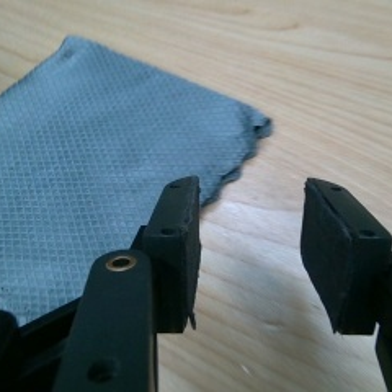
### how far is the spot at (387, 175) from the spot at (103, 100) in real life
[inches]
6

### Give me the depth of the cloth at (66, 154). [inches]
7

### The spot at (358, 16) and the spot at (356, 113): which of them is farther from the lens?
spot at (358, 16)

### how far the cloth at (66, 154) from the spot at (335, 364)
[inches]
6

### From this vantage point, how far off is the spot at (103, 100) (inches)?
7

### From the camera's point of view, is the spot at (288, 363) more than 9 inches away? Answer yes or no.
no

